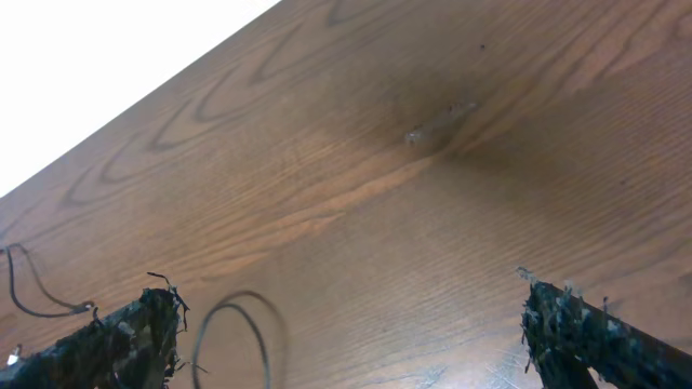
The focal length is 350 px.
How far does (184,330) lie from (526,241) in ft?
1.337

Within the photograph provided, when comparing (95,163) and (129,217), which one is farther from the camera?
(95,163)

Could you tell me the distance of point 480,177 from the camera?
35.6 cm

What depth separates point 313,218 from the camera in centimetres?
41.4

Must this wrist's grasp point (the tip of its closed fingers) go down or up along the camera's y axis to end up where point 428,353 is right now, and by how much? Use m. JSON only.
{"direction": "down", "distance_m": 0.119}

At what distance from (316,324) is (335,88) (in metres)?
0.287

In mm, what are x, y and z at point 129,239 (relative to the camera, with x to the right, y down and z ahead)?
(-315, 69, 515)

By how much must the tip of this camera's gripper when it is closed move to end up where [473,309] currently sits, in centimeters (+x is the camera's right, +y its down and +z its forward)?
(12.3, 7.5, 23.4)

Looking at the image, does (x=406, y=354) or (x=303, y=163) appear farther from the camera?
(x=303, y=163)

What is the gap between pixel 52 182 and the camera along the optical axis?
62.0 centimetres

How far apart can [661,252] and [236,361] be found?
0.429 metres

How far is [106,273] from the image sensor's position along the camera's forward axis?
0.513 m

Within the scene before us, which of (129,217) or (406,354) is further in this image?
(129,217)

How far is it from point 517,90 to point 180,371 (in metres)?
0.506

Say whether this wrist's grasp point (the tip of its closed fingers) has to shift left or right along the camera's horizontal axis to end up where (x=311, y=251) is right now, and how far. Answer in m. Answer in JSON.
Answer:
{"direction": "left", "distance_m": 0.035}

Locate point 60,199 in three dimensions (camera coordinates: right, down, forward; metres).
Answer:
(-0.488, 0.012, 0.600)

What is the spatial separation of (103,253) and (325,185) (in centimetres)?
37.4

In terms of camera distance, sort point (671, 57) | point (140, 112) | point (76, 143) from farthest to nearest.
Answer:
point (76, 143) → point (140, 112) → point (671, 57)

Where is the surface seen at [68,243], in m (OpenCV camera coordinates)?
(-0.443, 0.083, 0.562)

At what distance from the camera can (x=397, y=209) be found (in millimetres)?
380

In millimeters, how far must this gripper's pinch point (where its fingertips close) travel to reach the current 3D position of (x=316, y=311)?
305

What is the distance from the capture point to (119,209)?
0.539m

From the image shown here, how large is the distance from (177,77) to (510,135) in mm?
506

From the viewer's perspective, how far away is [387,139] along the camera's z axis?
405 millimetres

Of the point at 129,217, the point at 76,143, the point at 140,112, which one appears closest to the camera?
the point at 129,217

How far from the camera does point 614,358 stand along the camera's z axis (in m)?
0.062

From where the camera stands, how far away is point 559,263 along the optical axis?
0.313 meters
